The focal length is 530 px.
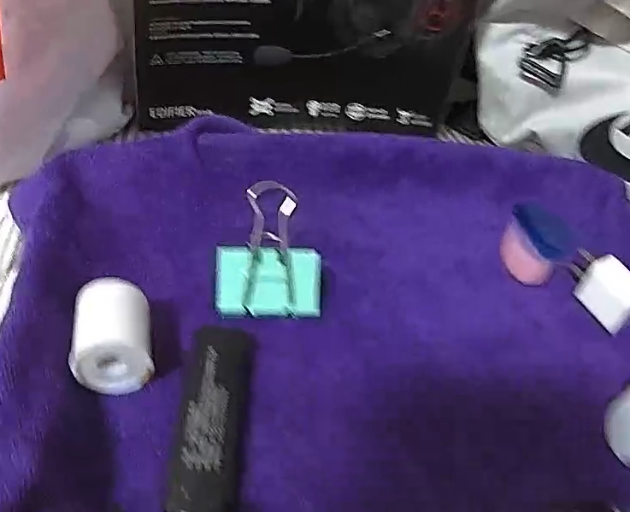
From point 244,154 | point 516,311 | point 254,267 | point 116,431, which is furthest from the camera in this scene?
point 244,154

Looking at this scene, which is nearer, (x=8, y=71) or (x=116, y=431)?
(x=116, y=431)

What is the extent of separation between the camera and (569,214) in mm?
305

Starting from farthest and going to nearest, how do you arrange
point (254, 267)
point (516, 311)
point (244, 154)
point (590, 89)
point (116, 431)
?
point (590, 89) > point (244, 154) > point (516, 311) > point (254, 267) > point (116, 431)

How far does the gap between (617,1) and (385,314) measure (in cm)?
25.4

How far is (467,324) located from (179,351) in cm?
12.7

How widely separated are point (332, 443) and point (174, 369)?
0.219 ft

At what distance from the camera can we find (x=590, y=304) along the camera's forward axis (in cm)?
24.9

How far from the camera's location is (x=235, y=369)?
0.602ft

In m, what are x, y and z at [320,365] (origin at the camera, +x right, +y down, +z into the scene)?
(0.002, 0.043, 0.202)

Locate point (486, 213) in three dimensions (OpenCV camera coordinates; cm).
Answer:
(9.8, -2.8, 29.4)

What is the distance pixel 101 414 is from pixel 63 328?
0.04m

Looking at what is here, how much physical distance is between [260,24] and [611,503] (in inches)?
11.81

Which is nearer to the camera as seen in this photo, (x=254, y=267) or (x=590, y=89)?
(x=254, y=267)

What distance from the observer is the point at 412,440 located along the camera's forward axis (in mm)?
183

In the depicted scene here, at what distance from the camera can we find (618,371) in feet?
0.74

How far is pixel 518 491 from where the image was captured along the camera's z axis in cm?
17.2

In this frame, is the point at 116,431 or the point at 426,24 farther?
the point at 426,24

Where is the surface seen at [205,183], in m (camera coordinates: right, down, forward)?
(-0.054, -0.038, 0.259)

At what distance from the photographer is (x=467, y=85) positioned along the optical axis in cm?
39.4

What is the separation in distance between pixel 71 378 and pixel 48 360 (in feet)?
0.04

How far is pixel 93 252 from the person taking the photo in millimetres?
223

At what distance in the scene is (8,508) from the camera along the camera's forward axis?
0.355 ft
